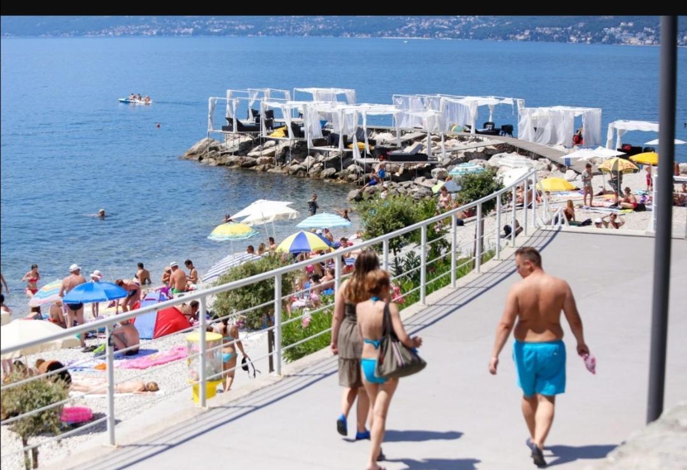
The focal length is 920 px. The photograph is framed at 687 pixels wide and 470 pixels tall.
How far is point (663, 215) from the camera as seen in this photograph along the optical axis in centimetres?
448

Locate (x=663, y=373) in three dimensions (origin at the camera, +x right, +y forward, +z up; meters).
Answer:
(1.66, 4.77, -0.72)

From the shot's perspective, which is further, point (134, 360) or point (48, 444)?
point (134, 360)

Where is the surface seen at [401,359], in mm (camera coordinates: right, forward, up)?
(318, 5023, -680)

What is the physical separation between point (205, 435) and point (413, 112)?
38.2 m

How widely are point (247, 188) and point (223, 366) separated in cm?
3429

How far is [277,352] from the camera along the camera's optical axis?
7051 millimetres

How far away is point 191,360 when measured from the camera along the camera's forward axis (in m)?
9.90

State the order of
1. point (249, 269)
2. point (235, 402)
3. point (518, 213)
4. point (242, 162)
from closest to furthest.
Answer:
point (235, 402) < point (249, 269) < point (518, 213) < point (242, 162)

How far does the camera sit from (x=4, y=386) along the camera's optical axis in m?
5.01

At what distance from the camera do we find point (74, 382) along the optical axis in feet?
42.2

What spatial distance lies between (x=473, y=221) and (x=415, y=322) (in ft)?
39.5

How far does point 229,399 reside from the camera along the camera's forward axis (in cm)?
660

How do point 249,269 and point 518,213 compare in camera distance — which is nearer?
point 249,269

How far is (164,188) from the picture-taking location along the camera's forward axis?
47.5m

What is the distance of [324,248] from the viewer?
19172mm

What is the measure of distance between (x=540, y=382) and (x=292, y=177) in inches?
1585

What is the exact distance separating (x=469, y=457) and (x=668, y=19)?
2746 mm

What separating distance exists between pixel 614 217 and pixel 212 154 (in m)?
36.6

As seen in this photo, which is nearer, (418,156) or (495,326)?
(495,326)

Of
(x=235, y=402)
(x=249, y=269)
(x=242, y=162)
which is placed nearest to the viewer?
(x=235, y=402)

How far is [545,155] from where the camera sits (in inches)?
1577

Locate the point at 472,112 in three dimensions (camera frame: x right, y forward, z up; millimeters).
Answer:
(6550, 46594, 6212)
